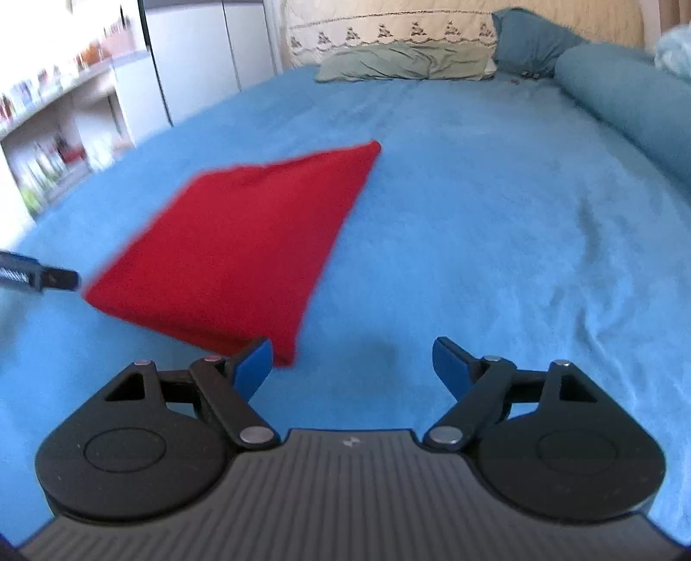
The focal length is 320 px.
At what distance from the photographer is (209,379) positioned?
7.9 cm

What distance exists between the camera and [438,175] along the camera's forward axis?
1.071 feet

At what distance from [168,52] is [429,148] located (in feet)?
3.678

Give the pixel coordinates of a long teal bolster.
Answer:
(630, 107)

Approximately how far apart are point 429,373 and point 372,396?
32mm

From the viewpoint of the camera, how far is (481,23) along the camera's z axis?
3.245 ft

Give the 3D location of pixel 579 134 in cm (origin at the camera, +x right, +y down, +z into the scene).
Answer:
(38.9, -24.0, 40.4)

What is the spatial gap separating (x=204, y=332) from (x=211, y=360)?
0.101 metres

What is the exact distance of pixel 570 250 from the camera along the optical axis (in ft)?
0.688

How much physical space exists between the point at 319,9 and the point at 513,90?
1100 mm

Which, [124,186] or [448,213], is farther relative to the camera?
[124,186]

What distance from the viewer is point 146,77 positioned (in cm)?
77.1

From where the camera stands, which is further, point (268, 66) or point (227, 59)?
point (268, 66)

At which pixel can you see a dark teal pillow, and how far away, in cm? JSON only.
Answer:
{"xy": [531, 41], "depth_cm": 86.8}

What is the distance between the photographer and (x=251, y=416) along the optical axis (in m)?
0.065

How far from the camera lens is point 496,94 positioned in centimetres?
66.0

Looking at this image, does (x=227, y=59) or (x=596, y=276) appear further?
(x=227, y=59)

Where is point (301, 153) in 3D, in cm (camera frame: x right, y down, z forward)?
(-7.3, -17.9, 44.1)

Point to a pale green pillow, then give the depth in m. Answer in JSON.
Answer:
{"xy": [402, 62], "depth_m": 0.926}

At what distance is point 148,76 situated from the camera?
0.778m
